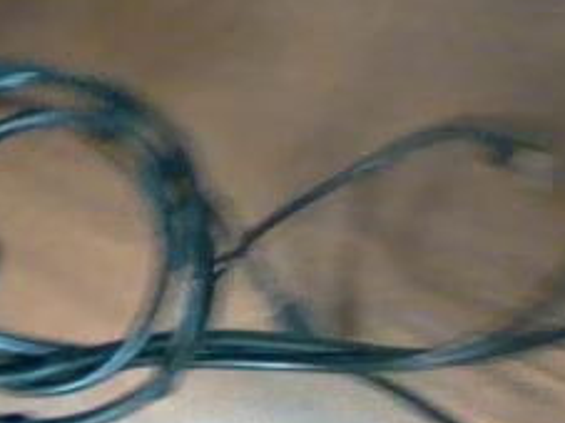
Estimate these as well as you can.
Prompt: 10 inches: is the point at (384,314) farther than that from the camera? True or false?
Response: true

Prompt: Report the depth value at the point at (516,406). (in inches) Digits only.
Response: 11.7

Prompt: The point at (1,289) is how far from the camera, in inches? Digits only.
Response: 23.1

Prompt: Guess how far the point at (210,68) is from the lens. (in inches) Digits only.
Response: 19.6

Prompt: Depth of the point at (489,357) from the viewer, in inches? Digits only.
Response: 12.3

Prompt: Say which is nearer to the lens: the point at (185,1) or the point at (511,85).
Response: point at (511,85)

Prompt: Tell me the distance between the point at (489,357) and the point at (511,85). (in inches) Digits only.
Response: 4.7

